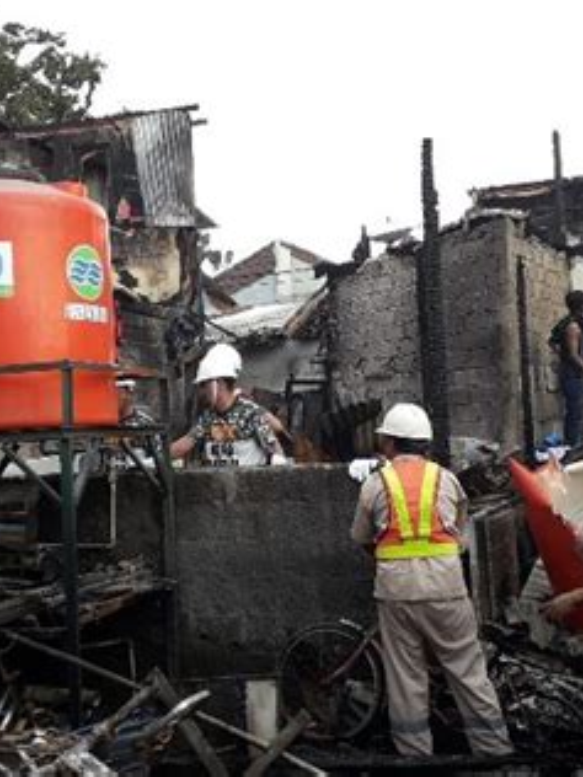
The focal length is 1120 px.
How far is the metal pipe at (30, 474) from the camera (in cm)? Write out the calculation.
Edge pixels: (5, 448), (61, 503)
Actual size ≈ 39.0 cm
Apparent size = √((61 - 5)² + (503 - 448)²) = 78 px
Distance from the camera = focal length · actual size / apparent size = 1120 · 39.0 / 78 = 560.0 cm
